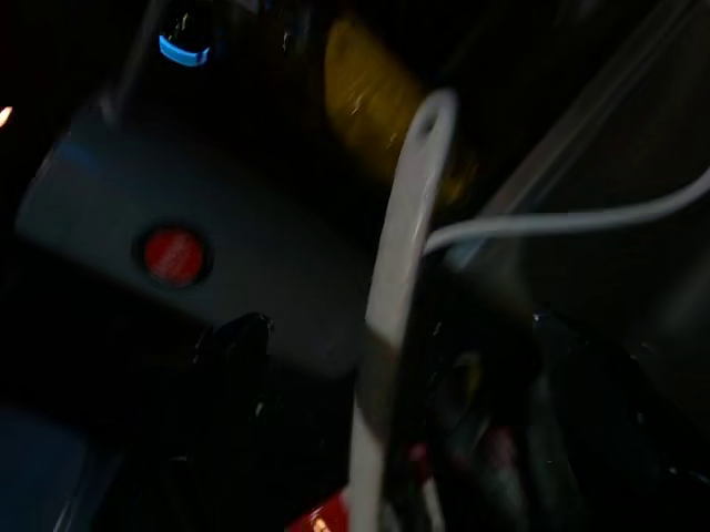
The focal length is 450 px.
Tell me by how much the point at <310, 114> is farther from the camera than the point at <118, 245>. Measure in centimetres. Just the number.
8.7
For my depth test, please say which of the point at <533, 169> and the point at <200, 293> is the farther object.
point at <533, 169>
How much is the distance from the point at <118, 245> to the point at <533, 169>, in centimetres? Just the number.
29.9
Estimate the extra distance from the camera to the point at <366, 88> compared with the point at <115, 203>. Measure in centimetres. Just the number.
8.7
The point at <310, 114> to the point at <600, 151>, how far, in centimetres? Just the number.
23.0
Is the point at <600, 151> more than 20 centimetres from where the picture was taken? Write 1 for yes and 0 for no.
1
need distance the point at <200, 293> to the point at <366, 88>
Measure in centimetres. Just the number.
19.4
